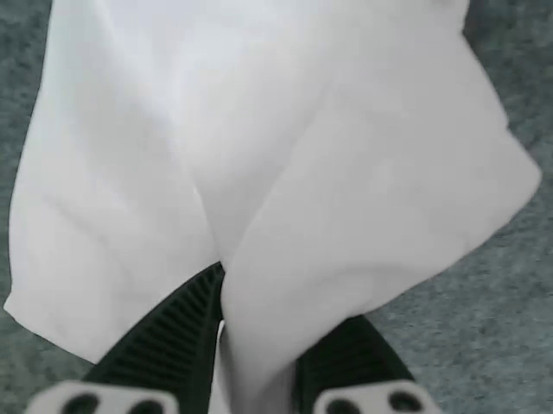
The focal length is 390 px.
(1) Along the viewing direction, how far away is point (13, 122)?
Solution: Its depth is about 14.3 cm.
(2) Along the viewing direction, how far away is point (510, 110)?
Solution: Its depth is about 15.2 cm.
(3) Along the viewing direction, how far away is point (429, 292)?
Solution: Its depth is about 17.6 cm.
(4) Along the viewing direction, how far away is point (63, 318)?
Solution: Its depth is about 15.5 cm.
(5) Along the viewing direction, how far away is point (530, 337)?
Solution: Its depth is about 18.7 cm.
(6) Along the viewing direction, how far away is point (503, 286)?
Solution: Its depth is about 17.8 cm.
